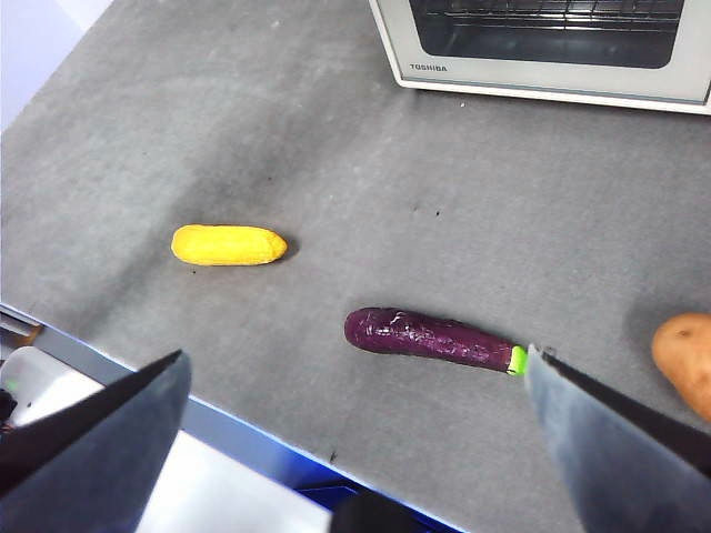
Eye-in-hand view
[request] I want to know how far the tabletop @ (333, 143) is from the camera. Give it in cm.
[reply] 58.6cm
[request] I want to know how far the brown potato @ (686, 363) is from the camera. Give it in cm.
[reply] 33.0cm
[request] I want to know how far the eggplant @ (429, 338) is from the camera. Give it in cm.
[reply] 40.3cm
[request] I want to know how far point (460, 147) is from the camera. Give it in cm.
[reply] 52.7cm
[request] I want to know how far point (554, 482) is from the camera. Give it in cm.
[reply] 36.3cm
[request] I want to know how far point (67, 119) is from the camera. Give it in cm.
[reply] 78.4cm
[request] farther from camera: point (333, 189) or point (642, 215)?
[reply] Point (333, 189)
